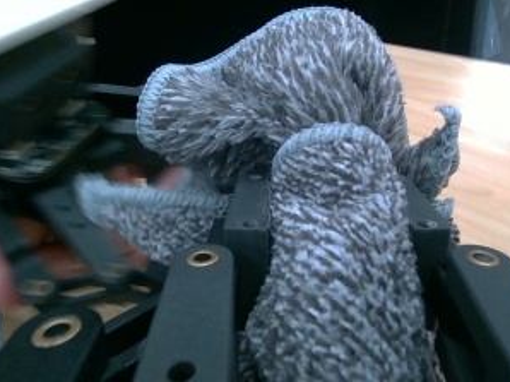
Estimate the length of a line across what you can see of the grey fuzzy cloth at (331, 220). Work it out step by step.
Actual size ≈ 8.2 cm
Endpoints: (171, 64), (423, 310)
Size in the image = √((423 − 171)² + (310 − 64)²) = 352 px
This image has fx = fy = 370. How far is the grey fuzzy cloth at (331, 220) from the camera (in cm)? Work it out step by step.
Depth = focal length × actual size / size in the image = 370 × 8.2 / 352 = 8.6 cm
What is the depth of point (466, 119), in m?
0.395
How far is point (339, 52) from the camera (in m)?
0.092
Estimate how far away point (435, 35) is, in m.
1.296
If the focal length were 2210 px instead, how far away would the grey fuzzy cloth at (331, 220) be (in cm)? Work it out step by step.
Depth = focal length × actual size / size in the image = 2210 × 8.2 / 352 = 51.5 cm
